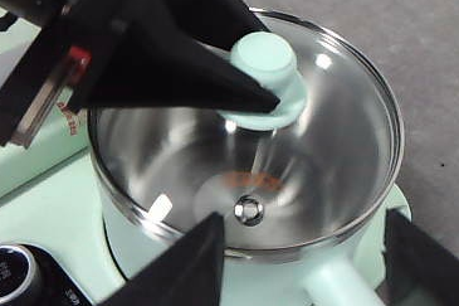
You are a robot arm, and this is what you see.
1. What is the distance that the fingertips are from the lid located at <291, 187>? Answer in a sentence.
The gap from the gripper tips to the lid located at <291, 187> is around 8.2 in.
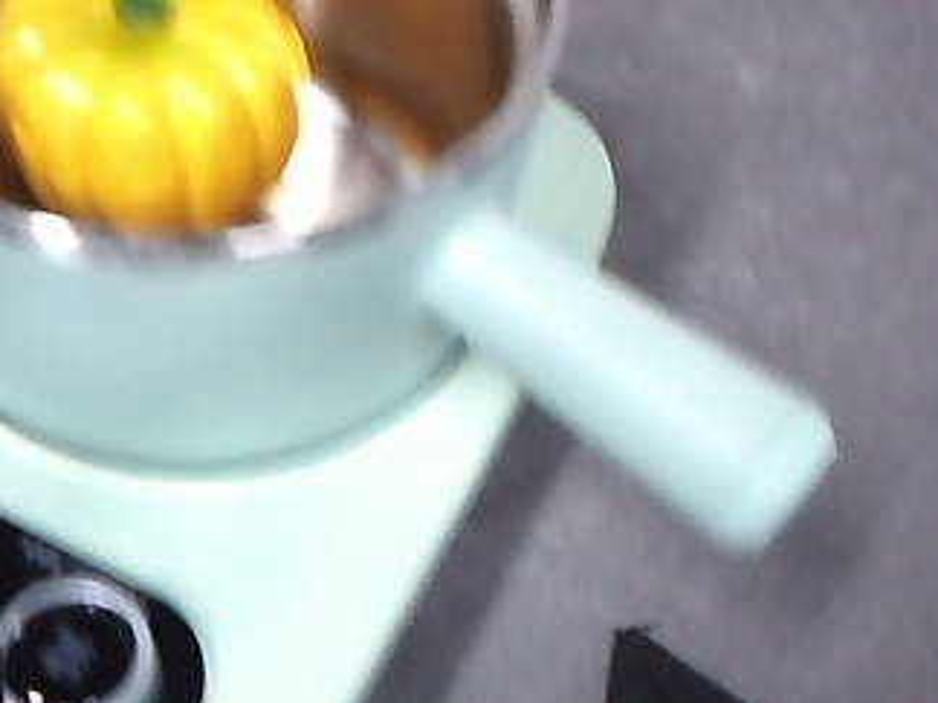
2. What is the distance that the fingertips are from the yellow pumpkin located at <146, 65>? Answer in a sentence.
The gap from the gripper tips to the yellow pumpkin located at <146, 65> is around 8.4 in.
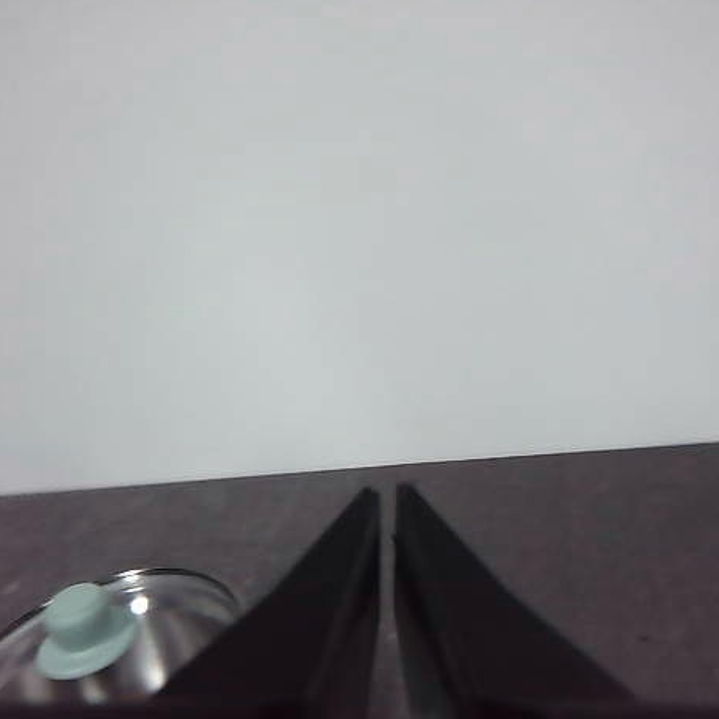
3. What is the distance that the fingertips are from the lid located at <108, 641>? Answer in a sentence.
The gap from the gripper tips to the lid located at <108, 641> is around 11.5 in.
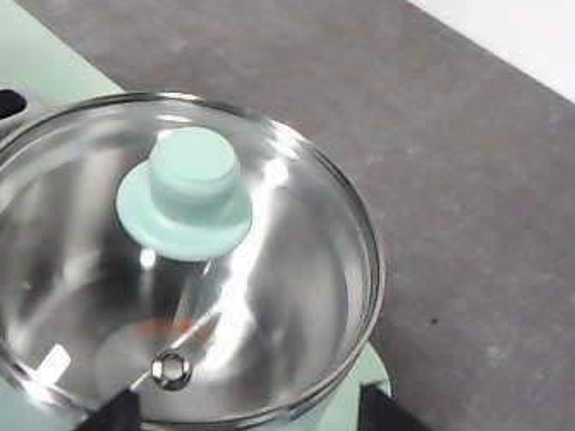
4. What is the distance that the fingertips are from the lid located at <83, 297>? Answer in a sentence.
The gap from the gripper tips to the lid located at <83, 297> is around 8.5 in.
